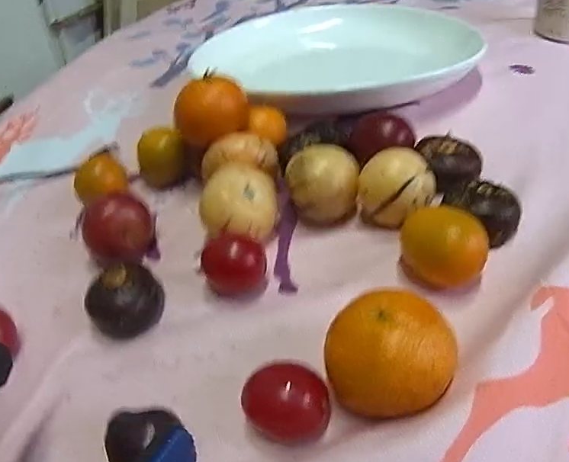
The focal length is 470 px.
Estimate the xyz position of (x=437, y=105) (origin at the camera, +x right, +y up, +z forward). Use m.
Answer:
(0.113, 0.099, 0.338)

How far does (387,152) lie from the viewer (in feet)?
0.777

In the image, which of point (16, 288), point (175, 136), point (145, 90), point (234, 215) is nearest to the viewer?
point (234, 215)

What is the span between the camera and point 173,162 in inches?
11.64

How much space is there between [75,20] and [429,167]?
1.596 meters

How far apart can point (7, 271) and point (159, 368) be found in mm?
157

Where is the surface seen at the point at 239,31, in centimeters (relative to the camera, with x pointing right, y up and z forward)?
(-5.5, 20.7, 46.0)

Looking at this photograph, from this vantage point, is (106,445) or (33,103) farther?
(33,103)

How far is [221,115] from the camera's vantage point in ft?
0.870

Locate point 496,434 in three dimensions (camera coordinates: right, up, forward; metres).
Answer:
(0.071, -0.069, 0.138)

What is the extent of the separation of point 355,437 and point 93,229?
6.90 inches

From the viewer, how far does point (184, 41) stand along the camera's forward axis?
56.6cm

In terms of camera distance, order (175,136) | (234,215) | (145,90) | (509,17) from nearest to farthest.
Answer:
(234,215)
(175,136)
(145,90)
(509,17)

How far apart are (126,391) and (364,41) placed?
40.0cm

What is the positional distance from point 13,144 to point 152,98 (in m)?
0.155

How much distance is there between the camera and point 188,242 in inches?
10.32

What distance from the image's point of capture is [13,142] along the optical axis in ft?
1.389

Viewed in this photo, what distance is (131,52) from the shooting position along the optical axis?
1.864 ft

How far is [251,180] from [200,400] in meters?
0.112

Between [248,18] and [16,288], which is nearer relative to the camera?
[16,288]

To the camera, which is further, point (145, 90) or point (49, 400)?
point (145, 90)

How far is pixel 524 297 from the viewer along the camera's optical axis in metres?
0.178

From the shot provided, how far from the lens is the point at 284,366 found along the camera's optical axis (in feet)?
0.538
